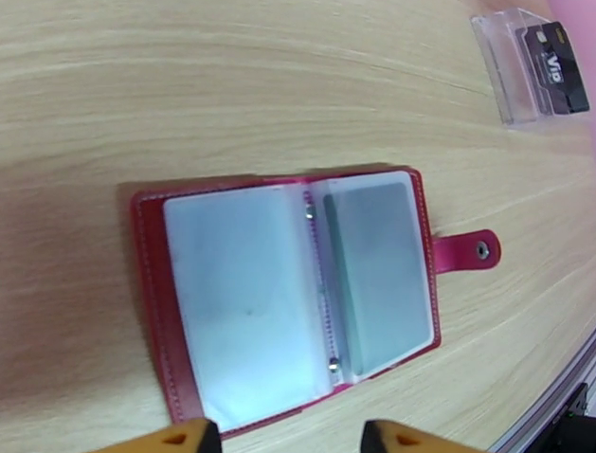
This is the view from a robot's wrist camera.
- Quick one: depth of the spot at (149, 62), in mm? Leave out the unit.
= 150
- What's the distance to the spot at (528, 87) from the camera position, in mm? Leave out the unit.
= 299
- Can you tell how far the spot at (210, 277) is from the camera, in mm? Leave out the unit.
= 148
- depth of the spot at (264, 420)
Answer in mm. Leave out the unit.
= 158
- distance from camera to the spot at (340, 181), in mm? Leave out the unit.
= 183
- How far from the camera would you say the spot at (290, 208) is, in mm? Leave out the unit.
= 169
